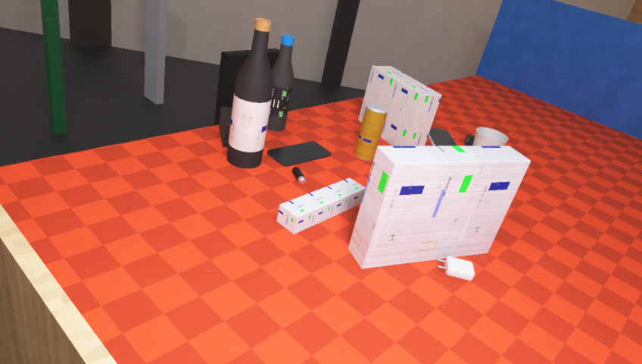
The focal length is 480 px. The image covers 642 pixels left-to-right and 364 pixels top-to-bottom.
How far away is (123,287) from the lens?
667 mm

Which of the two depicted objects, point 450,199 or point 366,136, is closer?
point 450,199

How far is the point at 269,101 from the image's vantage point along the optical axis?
0.968 metres

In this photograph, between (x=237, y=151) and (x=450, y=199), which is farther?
(x=237, y=151)

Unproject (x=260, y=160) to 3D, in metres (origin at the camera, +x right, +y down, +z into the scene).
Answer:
(-0.131, -0.047, 1.034)

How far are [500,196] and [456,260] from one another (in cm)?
13.8

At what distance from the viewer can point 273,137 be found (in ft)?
3.863

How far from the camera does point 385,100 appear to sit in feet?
4.202

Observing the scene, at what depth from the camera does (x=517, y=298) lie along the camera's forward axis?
823 mm

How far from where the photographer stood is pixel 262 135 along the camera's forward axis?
3.275 ft

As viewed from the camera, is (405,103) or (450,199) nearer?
(450,199)

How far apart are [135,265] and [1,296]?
0.544 ft

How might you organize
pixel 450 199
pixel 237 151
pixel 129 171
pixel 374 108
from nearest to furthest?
1. pixel 450 199
2. pixel 129 171
3. pixel 237 151
4. pixel 374 108

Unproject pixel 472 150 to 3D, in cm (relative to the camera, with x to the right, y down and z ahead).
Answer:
(25.6, -5.3, 81.1)

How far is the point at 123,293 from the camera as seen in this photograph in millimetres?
656

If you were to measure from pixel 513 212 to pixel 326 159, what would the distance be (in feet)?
1.458

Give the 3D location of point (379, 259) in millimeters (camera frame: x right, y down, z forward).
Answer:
(99, 131, 811)

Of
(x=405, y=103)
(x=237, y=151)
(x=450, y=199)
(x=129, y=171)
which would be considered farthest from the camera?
(x=405, y=103)

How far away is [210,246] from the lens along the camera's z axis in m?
0.779

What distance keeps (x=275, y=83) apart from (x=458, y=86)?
104.4 cm

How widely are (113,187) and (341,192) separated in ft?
1.373

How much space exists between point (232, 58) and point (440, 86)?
3.720 ft

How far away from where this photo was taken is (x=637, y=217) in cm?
120.5
